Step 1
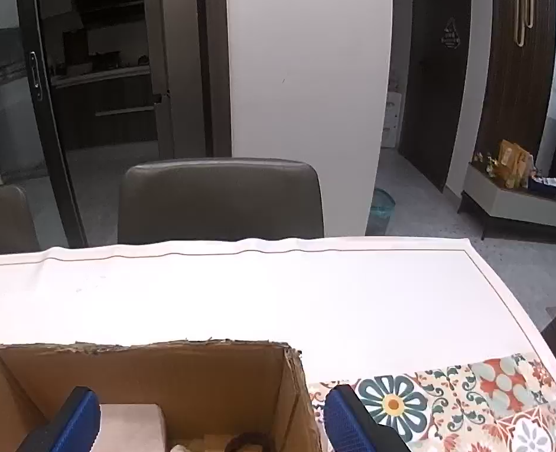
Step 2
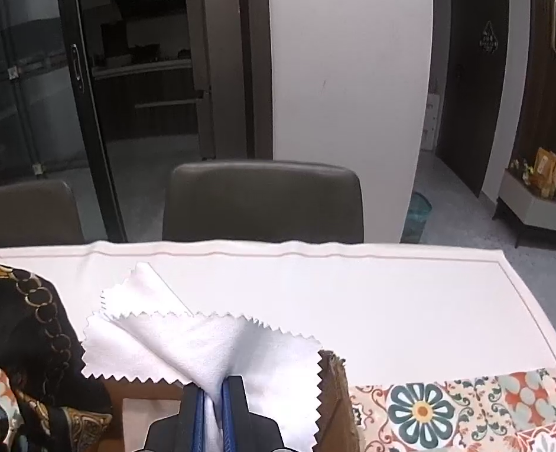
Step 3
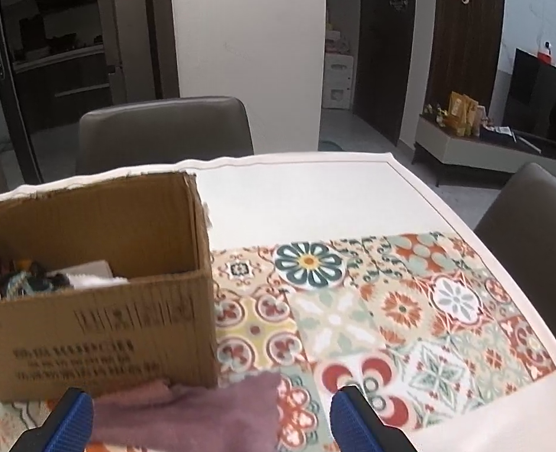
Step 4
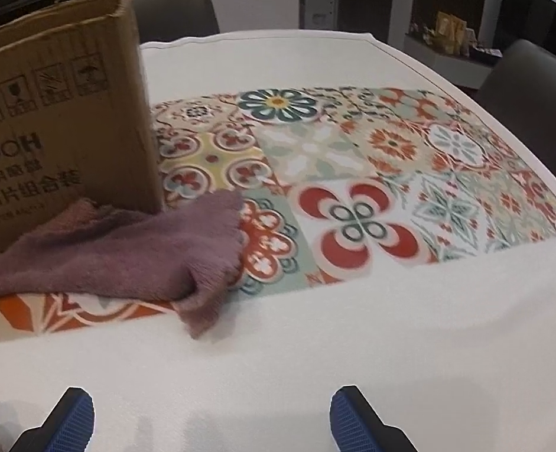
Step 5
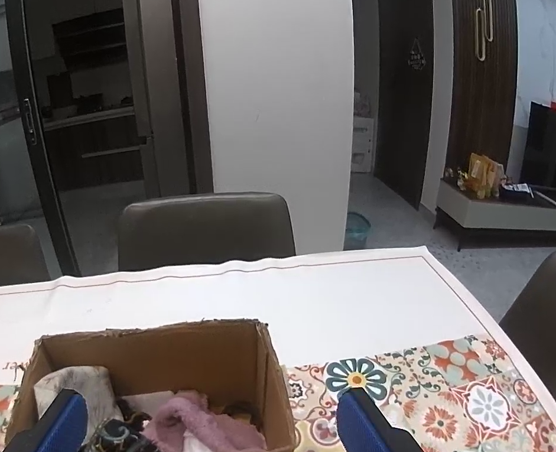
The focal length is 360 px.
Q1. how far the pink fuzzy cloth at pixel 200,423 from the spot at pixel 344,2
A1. 1.5 meters.

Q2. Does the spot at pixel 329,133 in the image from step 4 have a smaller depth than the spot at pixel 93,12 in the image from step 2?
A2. Yes.

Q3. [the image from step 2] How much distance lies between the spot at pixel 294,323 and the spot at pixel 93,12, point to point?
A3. 3.7 meters.

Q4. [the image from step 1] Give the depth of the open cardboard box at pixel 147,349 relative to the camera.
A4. 0.2 meters.

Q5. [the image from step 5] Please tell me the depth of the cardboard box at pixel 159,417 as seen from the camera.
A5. 0.3 meters.

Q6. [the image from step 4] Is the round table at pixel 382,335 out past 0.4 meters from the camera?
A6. No.

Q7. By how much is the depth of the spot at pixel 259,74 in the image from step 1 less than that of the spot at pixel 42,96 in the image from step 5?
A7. 1.8 meters.

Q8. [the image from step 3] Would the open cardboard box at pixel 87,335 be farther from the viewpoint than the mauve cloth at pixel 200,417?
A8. No.

